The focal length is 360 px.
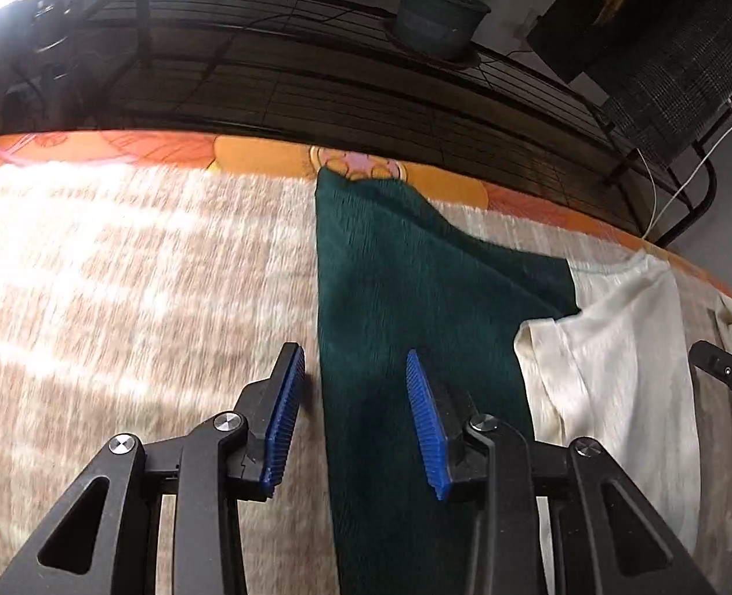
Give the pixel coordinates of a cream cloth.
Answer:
(619,361)

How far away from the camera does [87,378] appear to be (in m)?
0.099

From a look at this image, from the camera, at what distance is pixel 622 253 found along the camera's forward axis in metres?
0.228

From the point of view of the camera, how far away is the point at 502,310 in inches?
6.39

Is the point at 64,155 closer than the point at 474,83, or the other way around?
the point at 64,155

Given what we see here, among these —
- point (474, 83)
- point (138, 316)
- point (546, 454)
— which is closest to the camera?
point (546, 454)

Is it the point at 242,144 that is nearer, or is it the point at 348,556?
the point at 348,556

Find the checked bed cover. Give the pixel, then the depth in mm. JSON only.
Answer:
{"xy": [91, 303], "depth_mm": 111}

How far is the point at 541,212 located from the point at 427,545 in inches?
8.03

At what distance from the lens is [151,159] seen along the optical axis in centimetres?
14.5

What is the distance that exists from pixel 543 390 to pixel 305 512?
0.369 feet

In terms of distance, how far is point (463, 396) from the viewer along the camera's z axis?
0.310 feet

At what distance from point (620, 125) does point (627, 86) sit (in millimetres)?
73

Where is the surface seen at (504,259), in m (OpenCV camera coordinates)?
(0.074, -0.019, 0.178)

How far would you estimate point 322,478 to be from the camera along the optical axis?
0.112 m

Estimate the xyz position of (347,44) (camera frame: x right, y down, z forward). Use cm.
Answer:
(-2.5, -37.9, 44.0)

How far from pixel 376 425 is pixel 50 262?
15.4 cm

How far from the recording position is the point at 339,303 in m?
0.138

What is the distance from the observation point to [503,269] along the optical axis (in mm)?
175

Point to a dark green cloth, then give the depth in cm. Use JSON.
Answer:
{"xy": [410, 303], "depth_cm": 14.7}
